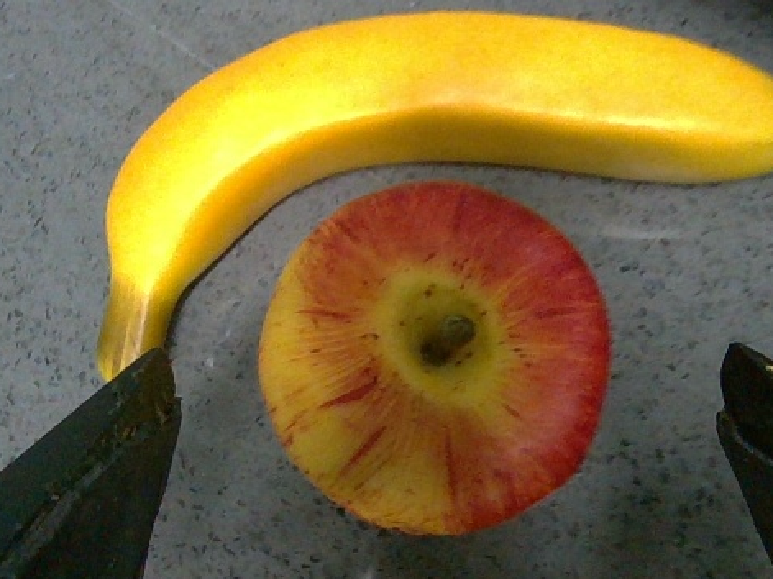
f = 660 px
sideways and vertical correction to aim the gripper at the apple at 434,356 in m? Leave out the unit. Positive means left and down.
=> (-0.002, +0.010)
0.05 meters forward along the gripper axis — would that still leave it short of the yellow banana at 427,118? Write 1 for yes and 0 for no.
=> 1
If we only count the gripper's forward direction, how far is the apple at 434,356 from the fingertips in m? Leave out the unit.
=> 0.011
